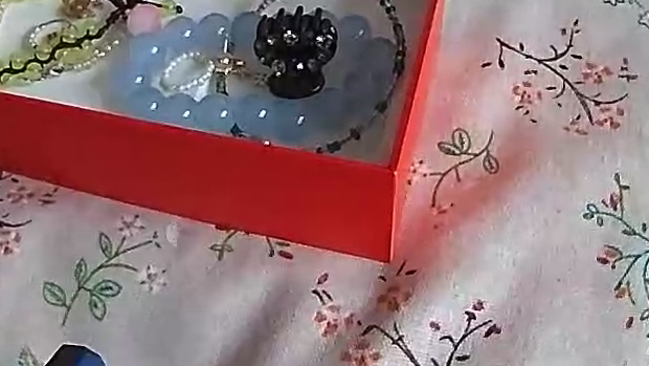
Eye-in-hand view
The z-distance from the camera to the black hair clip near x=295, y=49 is 0.178 m.
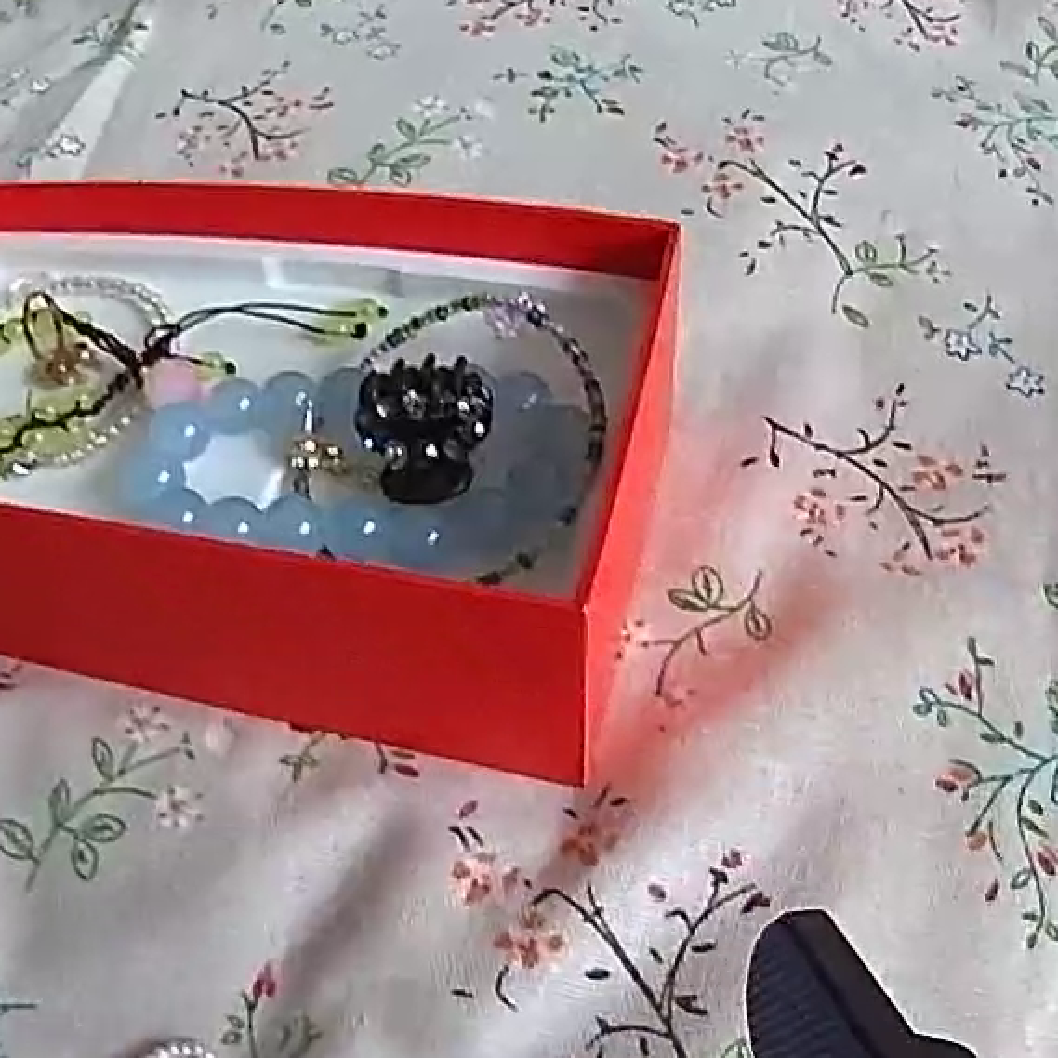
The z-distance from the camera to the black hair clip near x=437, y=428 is 0.193 m.
